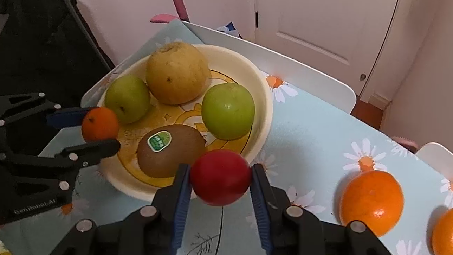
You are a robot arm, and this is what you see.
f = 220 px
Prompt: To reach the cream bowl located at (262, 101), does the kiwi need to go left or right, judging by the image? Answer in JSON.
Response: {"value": "right"}

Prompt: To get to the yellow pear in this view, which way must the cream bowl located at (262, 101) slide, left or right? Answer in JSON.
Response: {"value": "left"}

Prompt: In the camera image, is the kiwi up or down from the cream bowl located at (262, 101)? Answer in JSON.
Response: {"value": "down"}

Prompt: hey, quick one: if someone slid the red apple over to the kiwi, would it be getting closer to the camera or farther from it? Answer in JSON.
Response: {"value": "farther"}

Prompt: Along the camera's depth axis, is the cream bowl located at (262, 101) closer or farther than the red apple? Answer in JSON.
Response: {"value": "farther"}

